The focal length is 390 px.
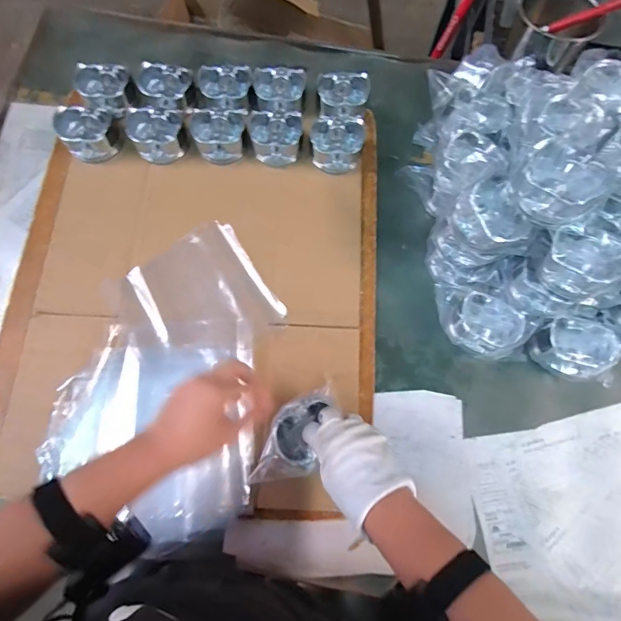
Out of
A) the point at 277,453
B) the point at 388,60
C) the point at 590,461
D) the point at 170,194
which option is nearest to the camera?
the point at 277,453

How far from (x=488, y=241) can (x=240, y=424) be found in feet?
1.213

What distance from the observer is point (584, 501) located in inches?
19.39

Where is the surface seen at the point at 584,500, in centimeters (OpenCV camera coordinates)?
(34.2, 23.8, 49.2)

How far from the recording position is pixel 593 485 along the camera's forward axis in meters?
0.498

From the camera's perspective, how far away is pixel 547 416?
0.523 m

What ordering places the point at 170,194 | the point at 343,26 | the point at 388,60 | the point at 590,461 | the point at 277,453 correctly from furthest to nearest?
the point at 343,26 > the point at 388,60 > the point at 170,194 > the point at 590,461 > the point at 277,453

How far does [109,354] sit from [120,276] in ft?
0.383

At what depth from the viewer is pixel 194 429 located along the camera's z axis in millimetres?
373

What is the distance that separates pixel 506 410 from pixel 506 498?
108 millimetres

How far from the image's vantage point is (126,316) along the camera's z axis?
54.9cm

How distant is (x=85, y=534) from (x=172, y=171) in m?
0.500

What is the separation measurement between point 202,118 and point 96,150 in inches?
6.54

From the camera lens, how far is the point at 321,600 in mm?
460

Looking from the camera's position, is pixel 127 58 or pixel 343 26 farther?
pixel 343 26

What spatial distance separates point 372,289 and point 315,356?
0.416 feet

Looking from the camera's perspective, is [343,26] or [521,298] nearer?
[521,298]

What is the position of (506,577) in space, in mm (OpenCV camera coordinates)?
(230, 314, 463)

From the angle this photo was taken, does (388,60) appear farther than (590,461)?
Yes

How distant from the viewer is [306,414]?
470 millimetres

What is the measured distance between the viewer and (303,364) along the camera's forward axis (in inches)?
20.98

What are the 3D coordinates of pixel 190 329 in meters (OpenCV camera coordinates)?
(-0.162, 0.026, 0.535)

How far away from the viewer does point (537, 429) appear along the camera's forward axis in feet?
1.692
